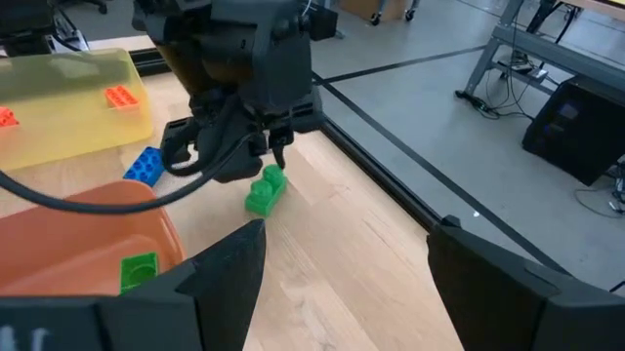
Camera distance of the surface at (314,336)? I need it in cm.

It's roughly 30.6 cm from the lens.

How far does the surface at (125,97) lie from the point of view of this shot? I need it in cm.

Approximately 50.1 cm.

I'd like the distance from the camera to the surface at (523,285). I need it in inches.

I'd say 2.4 in.

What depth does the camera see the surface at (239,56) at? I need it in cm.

Estimated at 21.6 cm.

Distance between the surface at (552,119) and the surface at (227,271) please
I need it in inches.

Looks like 94.5 in.

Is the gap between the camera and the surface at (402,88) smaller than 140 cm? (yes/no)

No.

